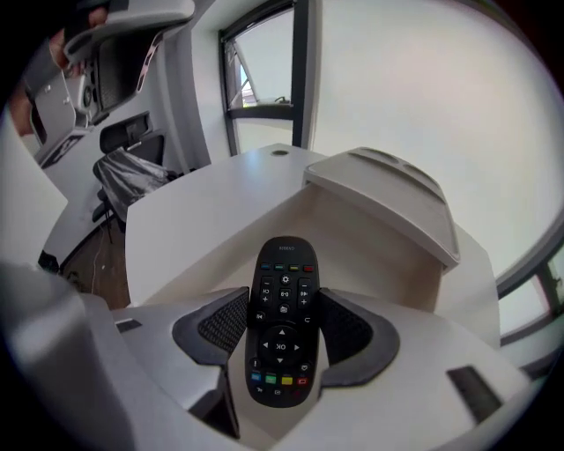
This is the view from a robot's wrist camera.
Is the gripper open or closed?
Closed on an object
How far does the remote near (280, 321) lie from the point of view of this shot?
8.9 cm
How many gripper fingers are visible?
Two
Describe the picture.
A gripper holds a black remote control with colored buttons in front of a white desk-like surface, with a dark chair and windows in the background.
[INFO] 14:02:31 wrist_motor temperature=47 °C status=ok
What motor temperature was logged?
47 °C
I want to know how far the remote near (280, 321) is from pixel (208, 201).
25.2 cm
